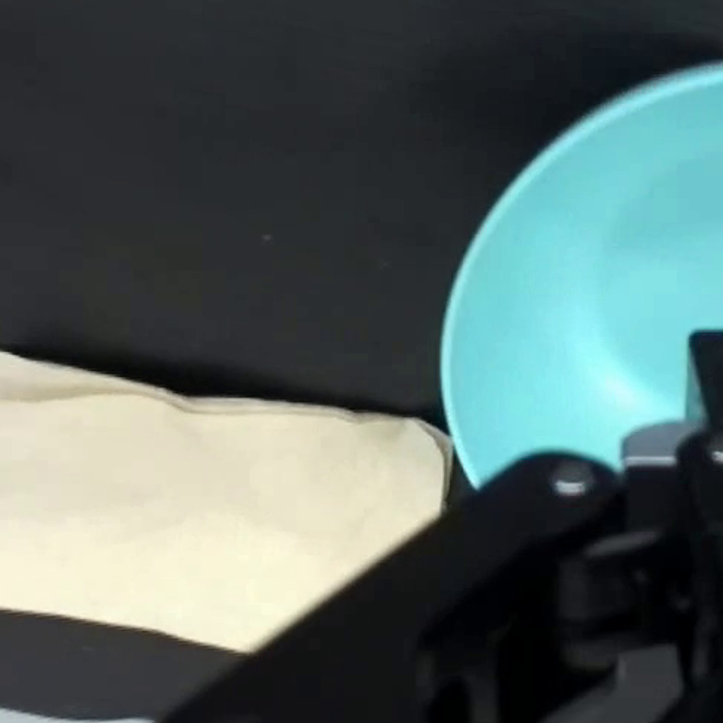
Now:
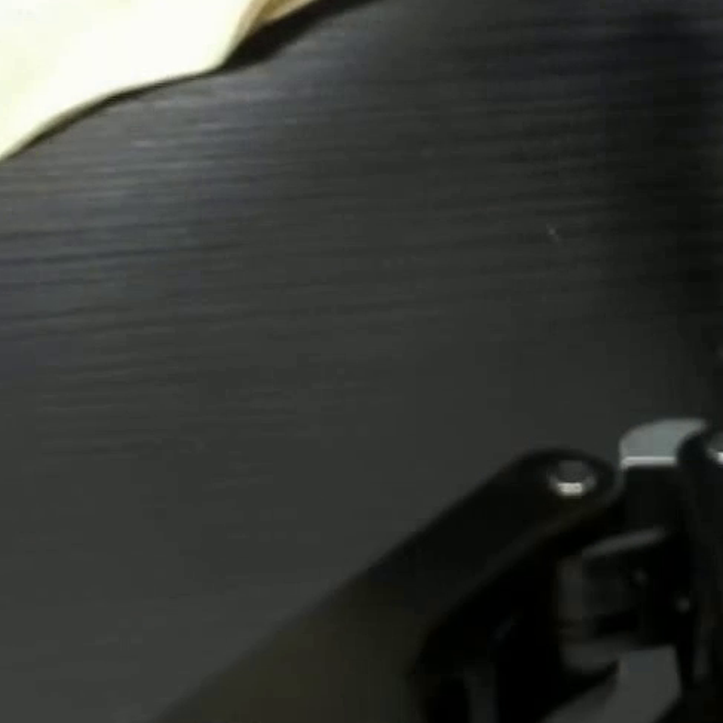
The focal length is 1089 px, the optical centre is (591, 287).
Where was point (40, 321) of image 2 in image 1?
out of view
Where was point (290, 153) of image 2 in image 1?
out of view
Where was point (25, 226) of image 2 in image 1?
out of view
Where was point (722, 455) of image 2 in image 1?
on the gripper
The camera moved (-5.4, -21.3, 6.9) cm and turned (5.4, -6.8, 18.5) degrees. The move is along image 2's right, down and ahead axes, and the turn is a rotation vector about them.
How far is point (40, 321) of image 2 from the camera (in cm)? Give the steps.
In image 1: out of view, so can't triangulate
Depth by eye ≈ 18.5 cm
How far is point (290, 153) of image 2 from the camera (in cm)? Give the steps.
In image 1: out of view, so can't triangulate
Depth by eye ≈ 17.5 cm
